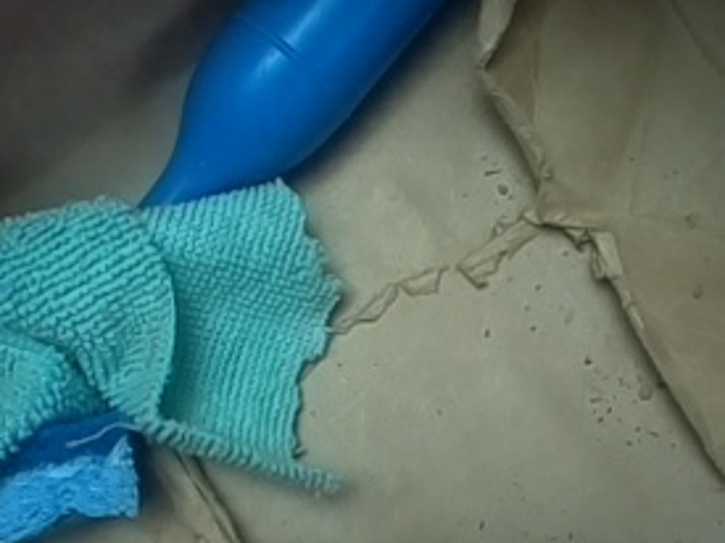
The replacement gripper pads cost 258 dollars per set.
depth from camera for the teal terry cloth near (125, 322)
about 17.5 centimetres
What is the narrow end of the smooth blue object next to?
The narrow end of the smooth blue object is next to the teal textured cloth.
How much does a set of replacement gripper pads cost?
258 dollars
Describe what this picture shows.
A teal textured cloth lies on a creased, brownish paper-like surface beside a smooth blue object, with a rough light-blue piece at the lower left.
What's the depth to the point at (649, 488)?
about 19.4 centimetres
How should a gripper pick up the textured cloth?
Pinch a raised fold and lift gently.
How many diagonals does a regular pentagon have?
A regular pentagon has five diagonals.
